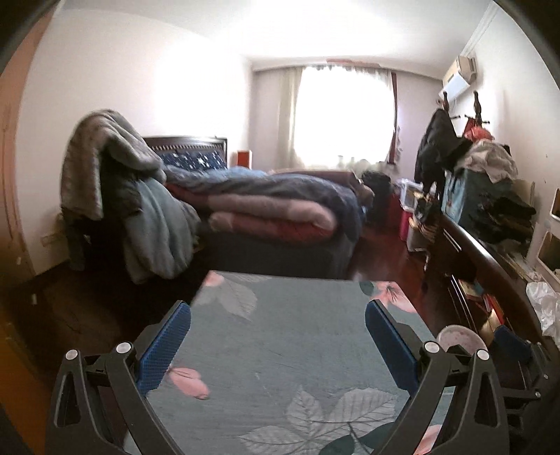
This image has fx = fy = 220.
Q: between the spot at [250, 378] and the spot at [431, 306] which is further from camera
Answer in JSON.
A: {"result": "spot at [431, 306]"}
Q: Where along the depth axis is the spot at [257, 84], counting from the camera? Give it in millimeters. Answer in JSON.
A: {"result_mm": 3104}
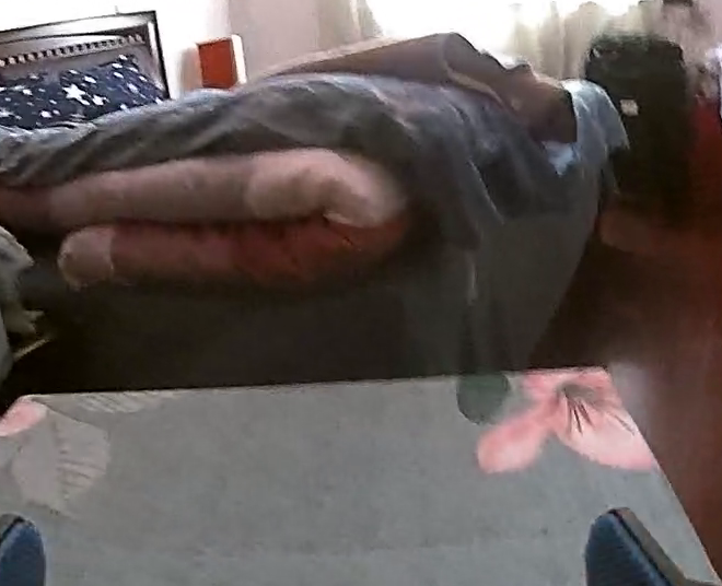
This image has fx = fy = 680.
Q: between the spot at [457, 354] and the spot at [256, 49] which is further from camera
Answer in JSON.
A: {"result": "spot at [256, 49]"}
Q: Where along the depth axis is the spot at [711, 117], counting from the camera? Give it in millimeters. Answer in JSON.
A: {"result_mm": 2550}
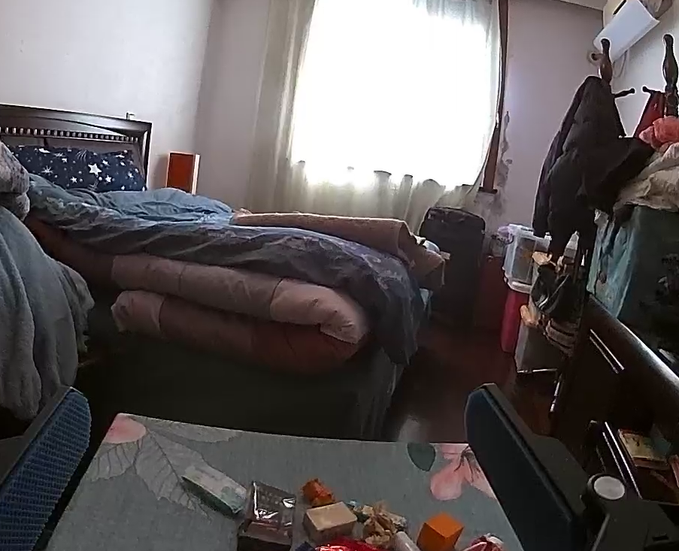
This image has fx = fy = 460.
Q: between the spot at [267, 231] and the spot at [210, 139] which is further from camera
Answer in JSON.
A: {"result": "spot at [210, 139]"}
Q: Where along the depth axis is the spot at [359, 2], counting from the camera? Give it in millimeters. Answer in JSON.
A: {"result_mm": 3166}
